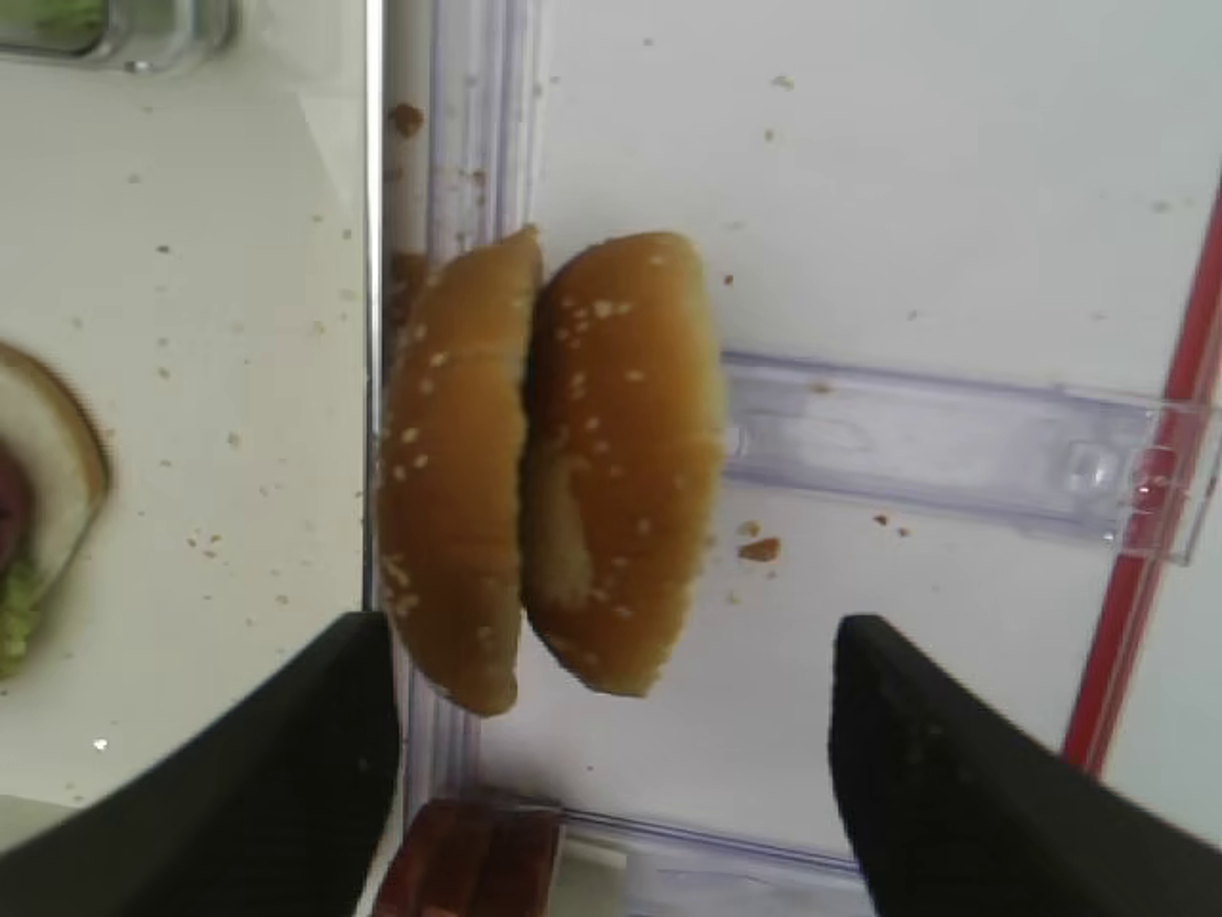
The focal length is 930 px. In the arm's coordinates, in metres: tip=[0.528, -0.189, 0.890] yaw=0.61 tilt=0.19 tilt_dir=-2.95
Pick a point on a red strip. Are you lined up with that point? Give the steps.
Red strip: at (1083, 740)
Going straight down, the gripper lands at: (650, 570)
Offset right in the image ≈ 0.103 m
Offset up in the image ≈ -0.081 m
Image right, in the arm's axes = (cos(yaw), sin(yaw)) = (cos(0.61), sin(0.61)) = (0.820, 0.573)
Image up, in the arm's axes = (-sin(yaw), cos(yaw)) = (-0.573, 0.820)
Move = offset right · image right + offset up · image up = 0.103 · (0.820, 0.573) + (-0.081) · (-0.573, 0.820) = (0.131, -0.007) m
New position = tip + move = (0.528, -0.189) + (0.131, -0.007) = (0.659, -0.196) m
Length of the move = √(0.131² + (-0.007)²) = 0.131 m
Lined up (within 0.02 m)? 0.131 ≥ 0.02, so no
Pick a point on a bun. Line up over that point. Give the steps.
Bun: at (625, 392)
Going straight down, the gripper lands at: (650, 570)
Offset right in the image ≈ -0.006 m
Offset up in the image ≈ 0.028 m
Image right, in the arm's axes = (cos(yaw), sin(yaw)) = (cos(0.61), sin(0.61)) = (0.820, 0.573)
Image up, in the arm's axes = (-sin(yaw), cos(yaw)) = (-0.573, 0.820)
Move = offset right · image right + offset up · image up = -0.006 · (0.820, 0.573) + 0.028 · (-0.573, 0.820) = (-0.021, 0.020) m
New position = tip + move = (0.528, -0.189) + (-0.021, 0.020) = (0.507, -0.169) m
Length of the move = √((-0.021)² + 0.020²) = 0.029 m
Lined up to begin with (within 0.02 m)? 0.029 ≥ 0.02, so no
